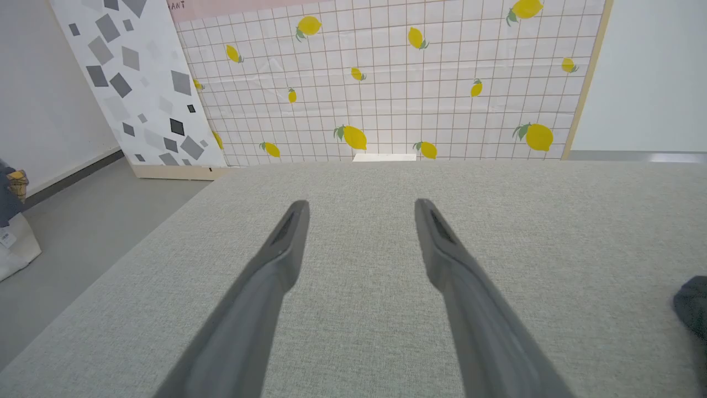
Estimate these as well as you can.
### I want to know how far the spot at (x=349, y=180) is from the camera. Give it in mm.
Relative to the camera, the spot at (x=349, y=180) sits at a depth of 411 millimetres.

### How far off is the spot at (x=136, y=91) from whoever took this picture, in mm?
In camera coordinates, the spot at (x=136, y=91) has a depth of 1079 millimetres.

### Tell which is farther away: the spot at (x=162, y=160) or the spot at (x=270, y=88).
For the spot at (x=162, y=160) versus the spot at (x=270, y=88), the deeper object is the spot at (x=162, y=160).

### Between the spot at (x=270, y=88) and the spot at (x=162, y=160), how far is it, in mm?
As the crow flies, the spot at (x=162, y=160) to the spot at (x=270, y=88) is 722 millimetres.

